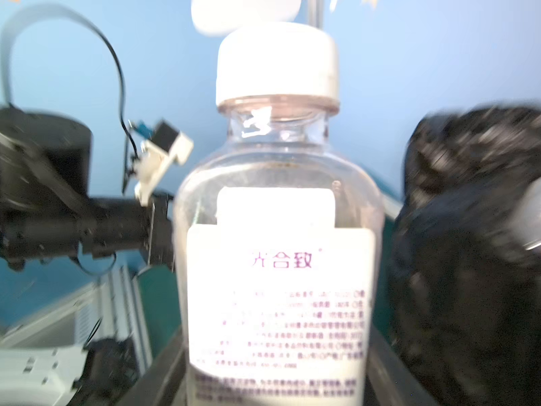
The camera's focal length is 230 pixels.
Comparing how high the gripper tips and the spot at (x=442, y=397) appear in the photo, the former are higher.
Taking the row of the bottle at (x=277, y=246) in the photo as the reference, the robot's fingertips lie below it.
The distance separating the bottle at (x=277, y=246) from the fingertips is 4.6 centimeters.
